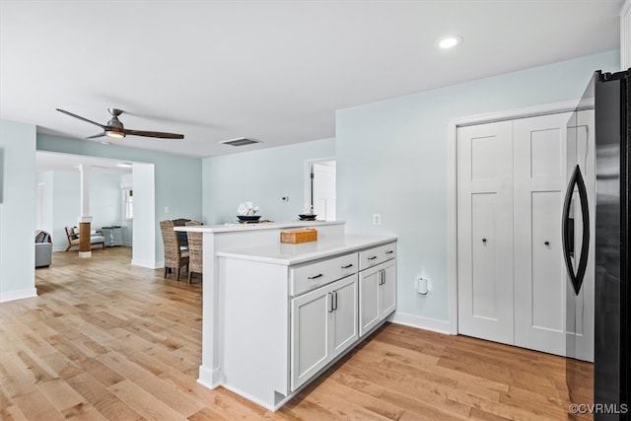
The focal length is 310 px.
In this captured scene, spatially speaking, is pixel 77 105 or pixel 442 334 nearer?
pixel 442 334

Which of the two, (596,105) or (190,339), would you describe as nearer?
(596,105)

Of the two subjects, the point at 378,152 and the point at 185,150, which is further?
the point at 185,150

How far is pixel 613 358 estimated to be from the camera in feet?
3.98

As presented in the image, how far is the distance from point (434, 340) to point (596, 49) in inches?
104

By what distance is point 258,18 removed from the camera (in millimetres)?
1905

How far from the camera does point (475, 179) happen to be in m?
2.85

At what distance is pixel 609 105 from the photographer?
126 centimetres

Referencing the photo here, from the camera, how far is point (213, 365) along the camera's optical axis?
2.05 metres

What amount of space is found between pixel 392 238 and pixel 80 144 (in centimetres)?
544

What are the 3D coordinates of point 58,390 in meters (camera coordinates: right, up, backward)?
(-1.68, -1.18, -2.01)

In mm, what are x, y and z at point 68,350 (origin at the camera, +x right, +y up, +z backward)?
(-2084, -1182, -2592)

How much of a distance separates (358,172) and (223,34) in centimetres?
194

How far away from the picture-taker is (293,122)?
4297mm

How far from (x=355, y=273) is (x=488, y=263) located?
1.32 metres

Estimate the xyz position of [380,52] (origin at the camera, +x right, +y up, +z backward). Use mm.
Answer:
(495, 1208, -2352)

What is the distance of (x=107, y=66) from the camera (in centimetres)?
253

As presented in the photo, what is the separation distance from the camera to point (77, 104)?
341 centimetres

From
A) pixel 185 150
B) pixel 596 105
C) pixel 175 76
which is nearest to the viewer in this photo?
pixel 596 105

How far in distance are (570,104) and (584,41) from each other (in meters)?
0.44

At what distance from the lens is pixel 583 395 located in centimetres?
151

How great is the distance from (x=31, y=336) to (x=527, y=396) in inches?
162

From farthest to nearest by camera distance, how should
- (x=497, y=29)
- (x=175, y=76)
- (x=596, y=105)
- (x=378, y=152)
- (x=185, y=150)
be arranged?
(x=185, y=150) → (x=378, y=152) → (x=175, y=76) → (x=497, y=29) → (x=596, y=105)
